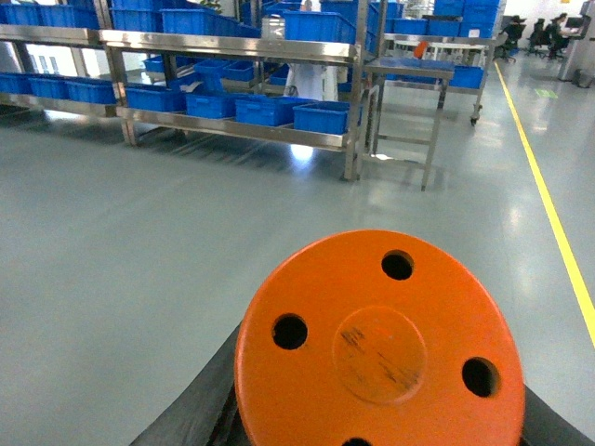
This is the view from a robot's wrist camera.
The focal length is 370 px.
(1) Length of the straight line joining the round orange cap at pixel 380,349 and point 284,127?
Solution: ~259.7 cm
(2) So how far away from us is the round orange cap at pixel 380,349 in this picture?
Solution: ~7.8 cm
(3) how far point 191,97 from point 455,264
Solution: ~302.3 cm
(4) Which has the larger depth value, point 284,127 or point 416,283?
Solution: point 284,127
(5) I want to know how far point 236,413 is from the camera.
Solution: ~7.3 cm
